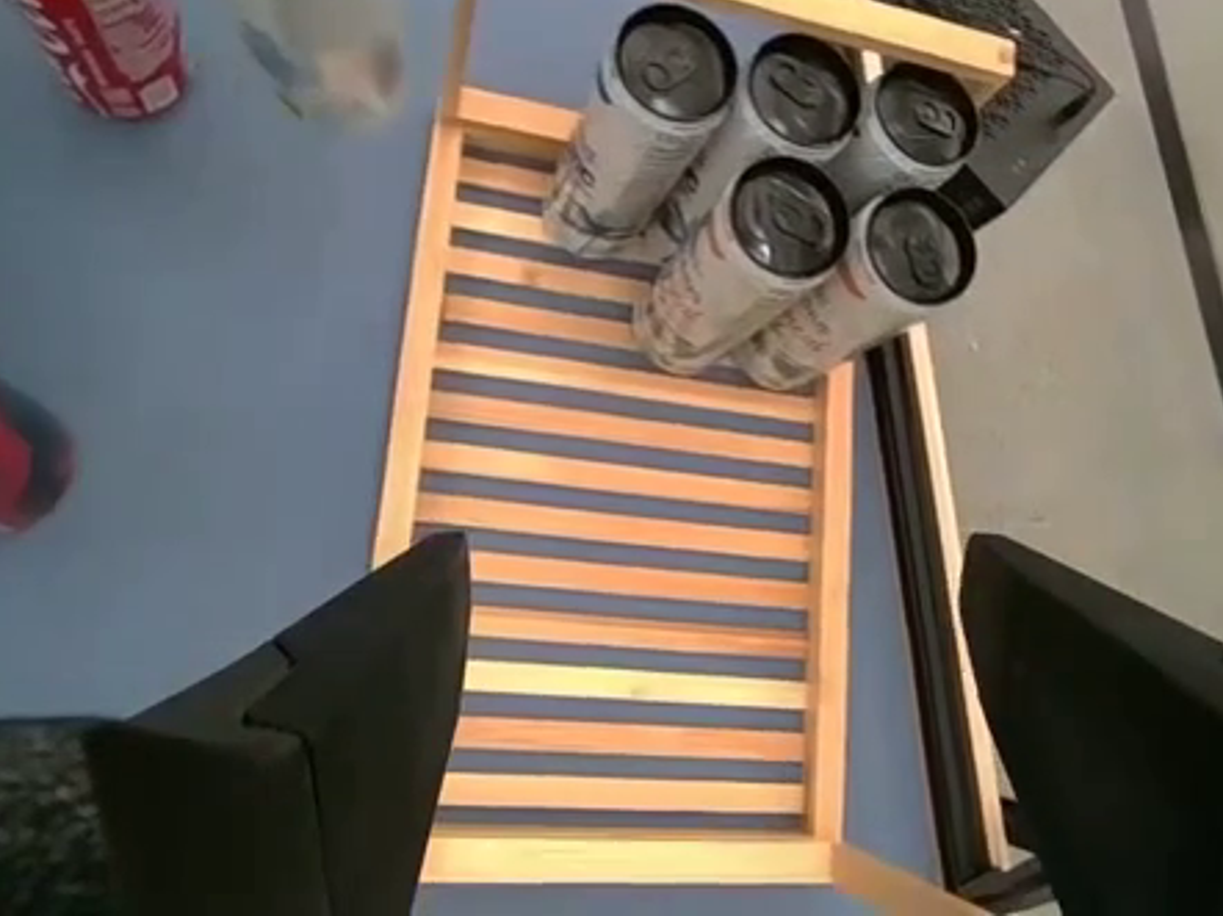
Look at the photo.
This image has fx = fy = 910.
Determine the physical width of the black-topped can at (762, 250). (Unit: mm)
50 millimeters
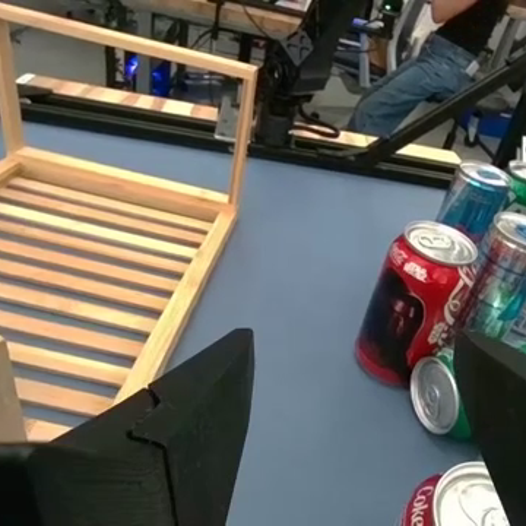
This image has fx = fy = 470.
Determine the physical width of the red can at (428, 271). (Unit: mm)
61 millimeters
